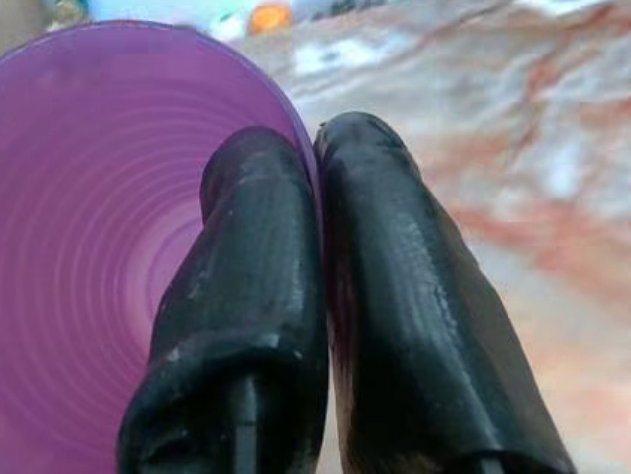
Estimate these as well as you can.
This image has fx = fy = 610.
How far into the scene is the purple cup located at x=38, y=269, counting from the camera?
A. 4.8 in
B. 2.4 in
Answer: A. 4.8 in
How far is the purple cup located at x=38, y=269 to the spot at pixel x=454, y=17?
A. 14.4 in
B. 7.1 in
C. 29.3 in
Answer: C. 29.3 in
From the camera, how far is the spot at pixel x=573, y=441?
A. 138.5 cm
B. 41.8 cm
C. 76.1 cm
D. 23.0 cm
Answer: D. 23.0 cm
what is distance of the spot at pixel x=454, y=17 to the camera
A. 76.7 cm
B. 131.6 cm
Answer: A. 76.7 cm
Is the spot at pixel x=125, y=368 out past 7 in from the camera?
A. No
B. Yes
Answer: A. No
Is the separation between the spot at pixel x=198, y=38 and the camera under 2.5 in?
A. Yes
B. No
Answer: B. No
